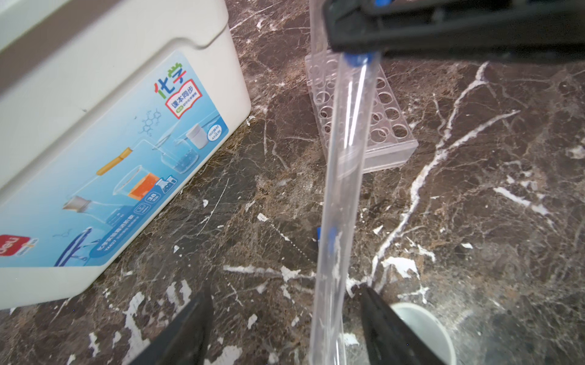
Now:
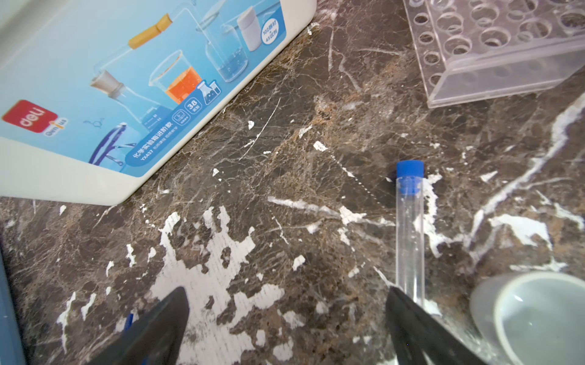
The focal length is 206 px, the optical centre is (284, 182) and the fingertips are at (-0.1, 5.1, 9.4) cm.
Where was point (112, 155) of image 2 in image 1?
[77, 254]
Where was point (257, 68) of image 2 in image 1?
[208, 156]
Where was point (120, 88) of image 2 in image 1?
[88, 203]
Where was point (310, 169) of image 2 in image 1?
[256, 237]
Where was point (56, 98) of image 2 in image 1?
[31, 225]
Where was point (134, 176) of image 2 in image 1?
[97, 265]
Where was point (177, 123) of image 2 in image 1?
[138, 213]
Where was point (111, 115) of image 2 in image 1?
[78, 224]
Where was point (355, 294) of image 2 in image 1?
[298, 340]
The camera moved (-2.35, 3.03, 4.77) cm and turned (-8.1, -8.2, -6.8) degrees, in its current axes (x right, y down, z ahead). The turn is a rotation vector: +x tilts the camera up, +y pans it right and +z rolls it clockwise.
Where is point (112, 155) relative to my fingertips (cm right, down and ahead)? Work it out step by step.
Match in image 1: (77, 254)
Lens distortion: small, but non-square pixels can throw off triangulation
Estimated depth ≈ 15.4 cm
Right of the camera = (x - centre x) · depth / focal length = (112 - 284) · 15.4 / 206 = -12.9 cm
Down from the camera = (y - centre y) · depth / focal length = (155 - 182) · 15.4 / 206 = -2.0 cm
From the fingertips = (right, down, depth) - fingertips = (-12.9, -2.0, 15.4) - (-0.1, 5.1, 9.4) = (-12.8, -7.1, 6.0) cm
Between the fingers? no
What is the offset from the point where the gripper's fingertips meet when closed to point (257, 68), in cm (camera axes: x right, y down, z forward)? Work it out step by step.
Match in image 1: (208, 156)
Lens distortion: small, but non-square pixels can throw off triangulation
Estimated depth ≈ 19.0 cm
Right of the camera ≈ -2.5 cm
Down from the camera ≈ -9.9 cm
From the fingertips = (right, down, depth) - fingertips = (-2.5, -9.9, 19.0) - (-0.1, 5.1, 9.4) = (-2.4, -15.0, 9.6) cm
Between the fingers? no
